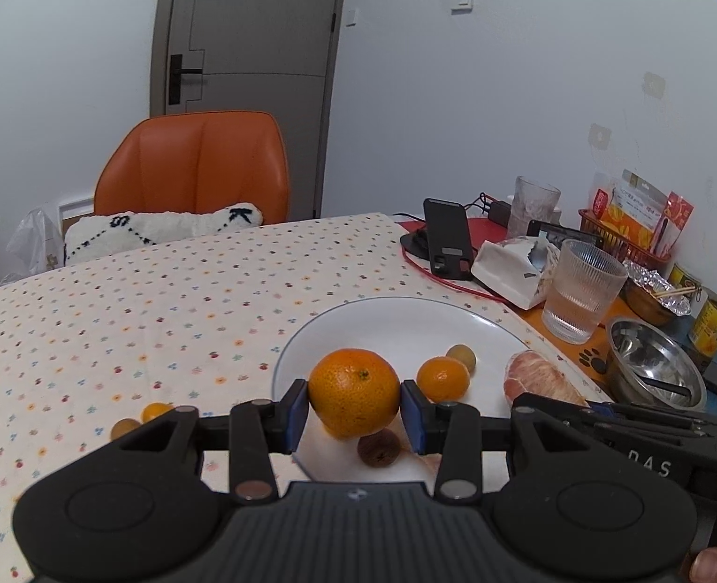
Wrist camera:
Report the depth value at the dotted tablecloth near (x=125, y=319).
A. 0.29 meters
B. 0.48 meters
A
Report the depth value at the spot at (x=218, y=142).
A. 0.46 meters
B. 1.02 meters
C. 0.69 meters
C
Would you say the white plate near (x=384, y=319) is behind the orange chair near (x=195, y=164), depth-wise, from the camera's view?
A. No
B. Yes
A
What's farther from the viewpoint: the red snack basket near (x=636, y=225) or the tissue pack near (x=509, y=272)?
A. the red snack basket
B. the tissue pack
A
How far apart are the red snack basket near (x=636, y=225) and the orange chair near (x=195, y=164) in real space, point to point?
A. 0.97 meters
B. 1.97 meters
A
